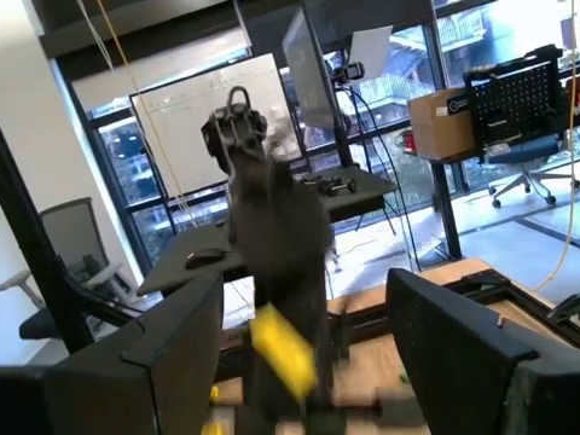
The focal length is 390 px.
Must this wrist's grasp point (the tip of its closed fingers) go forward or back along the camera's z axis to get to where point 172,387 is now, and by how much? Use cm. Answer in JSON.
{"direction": "back", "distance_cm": 4.4}

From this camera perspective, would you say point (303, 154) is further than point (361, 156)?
No

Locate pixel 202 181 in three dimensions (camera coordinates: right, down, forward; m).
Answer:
(-0.713, -0.290, 3.147)

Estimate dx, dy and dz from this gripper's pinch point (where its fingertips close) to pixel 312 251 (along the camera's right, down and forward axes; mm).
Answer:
(8, 4, 147)

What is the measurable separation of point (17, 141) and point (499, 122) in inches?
135.97

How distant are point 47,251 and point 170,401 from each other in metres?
0.66

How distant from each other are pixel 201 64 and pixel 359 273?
2.17 metres

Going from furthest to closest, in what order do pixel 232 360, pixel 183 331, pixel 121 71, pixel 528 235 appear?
pixel 121 71 → pixel 528 235 → pixel 232 360 → pixel 183 331

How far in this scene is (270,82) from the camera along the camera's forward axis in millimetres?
3099

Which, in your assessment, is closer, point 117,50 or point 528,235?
point 528,235

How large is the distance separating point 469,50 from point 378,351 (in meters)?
3.54

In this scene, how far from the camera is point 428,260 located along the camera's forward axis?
275.4cm

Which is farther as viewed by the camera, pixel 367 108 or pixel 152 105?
pixel 367 108

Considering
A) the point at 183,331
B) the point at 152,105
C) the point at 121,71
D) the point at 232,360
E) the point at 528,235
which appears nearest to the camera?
the point at 183,331

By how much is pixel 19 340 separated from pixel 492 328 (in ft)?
10.88

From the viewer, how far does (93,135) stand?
3464mm

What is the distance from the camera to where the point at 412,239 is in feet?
10.33

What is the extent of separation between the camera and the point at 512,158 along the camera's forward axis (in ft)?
10.29

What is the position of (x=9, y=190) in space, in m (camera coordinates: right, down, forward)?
(-0.436, -0.042, 0.583)

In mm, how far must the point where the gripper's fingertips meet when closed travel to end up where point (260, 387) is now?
177

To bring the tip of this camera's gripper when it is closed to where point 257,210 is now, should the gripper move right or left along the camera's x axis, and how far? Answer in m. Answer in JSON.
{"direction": "left", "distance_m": 0.027}

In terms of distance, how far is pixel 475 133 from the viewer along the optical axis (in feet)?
7.04

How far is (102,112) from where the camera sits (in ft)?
11.07

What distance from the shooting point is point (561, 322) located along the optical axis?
558 millimetres

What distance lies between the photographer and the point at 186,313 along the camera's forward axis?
0.08m

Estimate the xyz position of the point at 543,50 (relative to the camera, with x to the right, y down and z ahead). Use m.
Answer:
(1.266, -0.839, 1.989)

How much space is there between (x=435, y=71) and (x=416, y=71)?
17.0 cm
